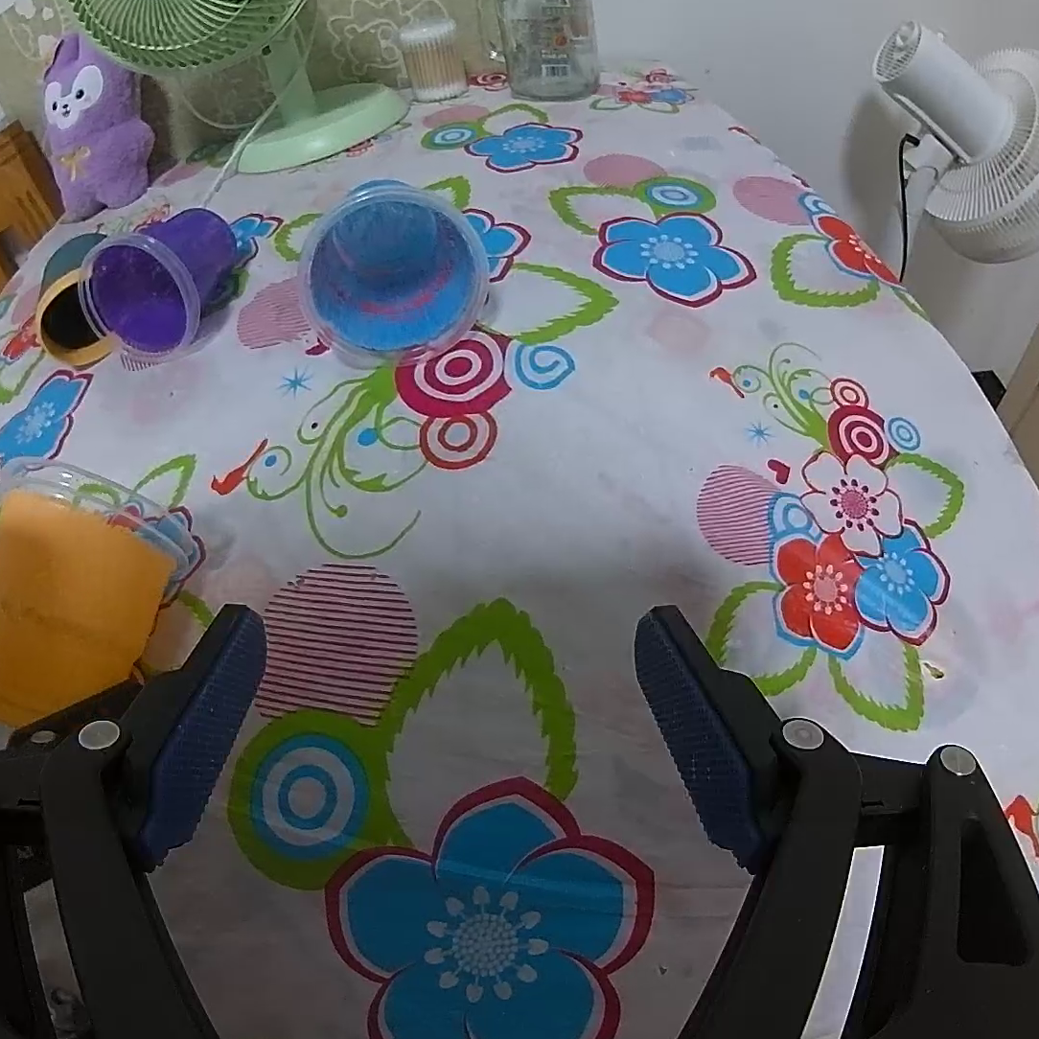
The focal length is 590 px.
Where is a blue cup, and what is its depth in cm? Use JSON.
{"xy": [392, 274], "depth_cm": 28.1}
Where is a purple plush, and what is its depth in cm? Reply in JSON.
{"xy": [95, 121], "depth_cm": 44.5}
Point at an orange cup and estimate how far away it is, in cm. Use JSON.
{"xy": [71, 590], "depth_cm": 14.9}
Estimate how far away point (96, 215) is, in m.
0.527
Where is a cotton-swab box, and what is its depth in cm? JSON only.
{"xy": [432, 58], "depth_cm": 45.5}
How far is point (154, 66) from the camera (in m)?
0.353
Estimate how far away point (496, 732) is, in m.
0.152
